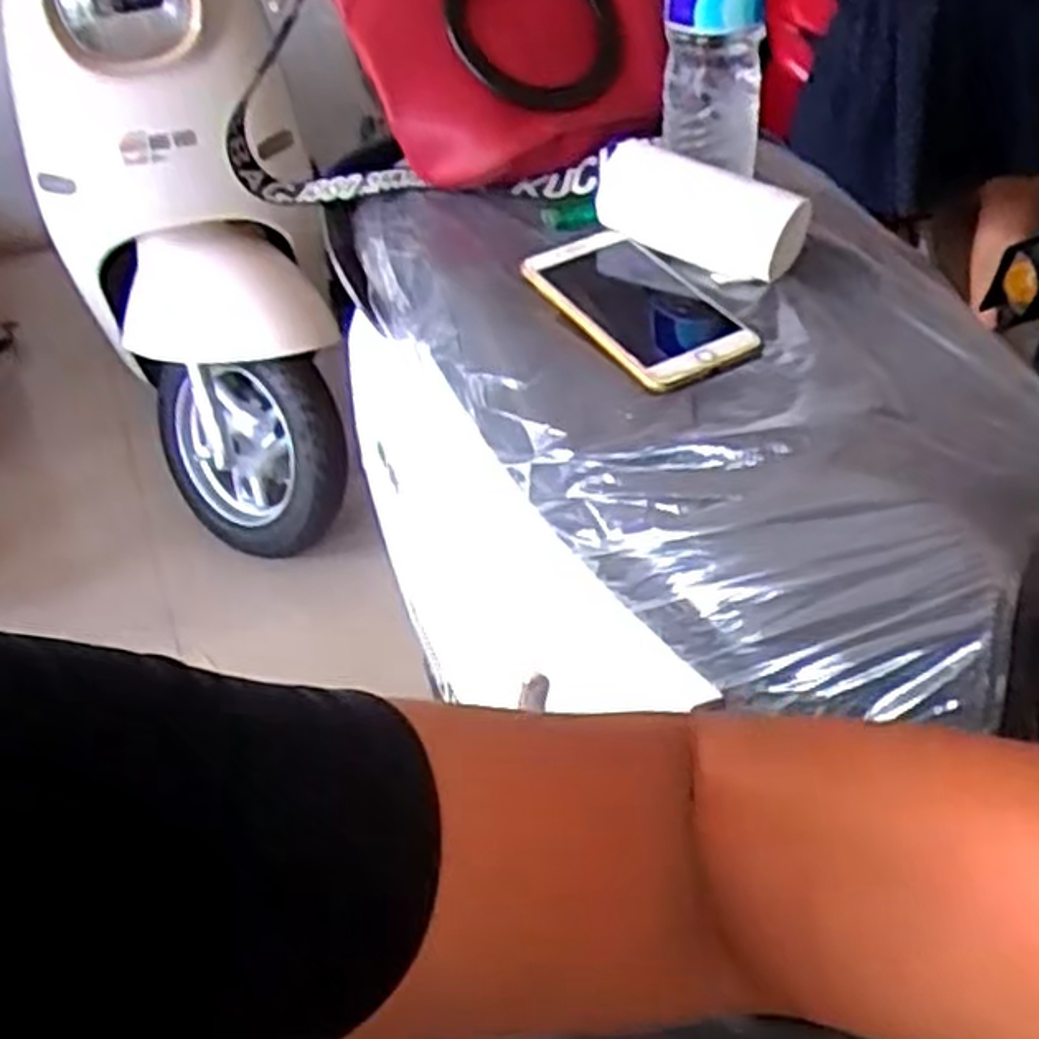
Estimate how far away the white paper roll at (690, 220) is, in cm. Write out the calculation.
Opposite edges: (599, 180), (801, 251)
Physical size: about 13.8 cm
Size in pixels = sqrt((801 - 599)^2 + (251 - 180)^2) = 214 px
Focal length: about 1100 px
Depth = focal length * physical size / size in pixels = 1100 * 13.8 / 214 = 70.9 cm
